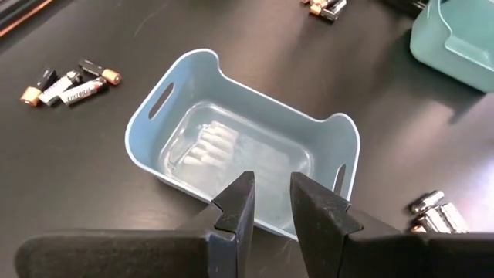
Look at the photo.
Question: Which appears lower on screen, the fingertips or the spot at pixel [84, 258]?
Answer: the spot at pixel [84, 258]

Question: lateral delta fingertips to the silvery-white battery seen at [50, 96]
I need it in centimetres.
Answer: 23.3 centimetres left

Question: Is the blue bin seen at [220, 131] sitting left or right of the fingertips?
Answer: left

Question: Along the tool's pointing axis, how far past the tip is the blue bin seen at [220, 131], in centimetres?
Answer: 20.1 centimetres

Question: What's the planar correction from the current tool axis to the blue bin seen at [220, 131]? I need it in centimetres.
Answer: 4.7 centimetres left and 4.0 centimetres down

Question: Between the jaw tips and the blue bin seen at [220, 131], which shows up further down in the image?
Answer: the jaw tips

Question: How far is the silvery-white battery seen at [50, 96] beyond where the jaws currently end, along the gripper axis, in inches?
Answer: 7.1 inches

